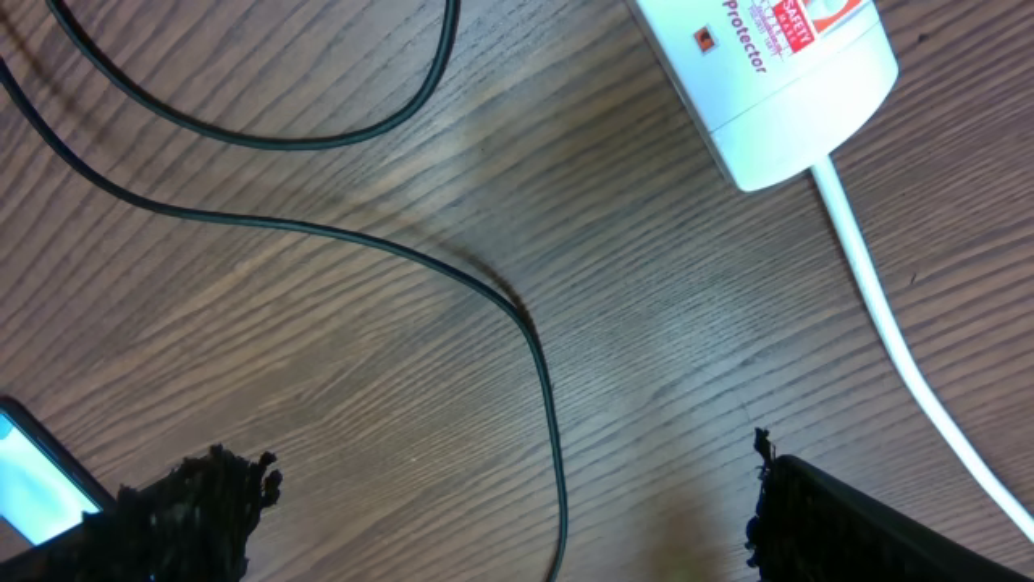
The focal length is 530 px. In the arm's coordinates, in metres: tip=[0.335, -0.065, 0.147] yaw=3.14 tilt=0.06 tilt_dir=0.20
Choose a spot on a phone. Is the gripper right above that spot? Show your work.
Phone: at (52, 492)
Where the gripper would land: (534, 218)
Gap right in the picture ≈ -0.298 m
Gap up in the picture ≈ -0.181 m
Picture right, in the arm's axes = (cos(yaw), sin(yaw)) = (cos(3.14), sin(3.14)) = (-1.000, 0.002)
Picture up, in the arm's axes = (-sin(yaw), cos(yaw)) = (-0.002, -1.000)
Move = gap right × picture right + gap up × picture up = -0.298 × (-1.000, 0.002) + (-0.181) × (-0.002, -1.000) = (0.298, 0.180) m
Target = tip + move = (0.335, -0.065) + (0.298, 0.180) = (0.633, 0.115) m
Distance to move = √(0.298² + 0.180²) = 0.348 m
Lined up (within 0.02 m)? 0.348 ≥ 0.02, so no
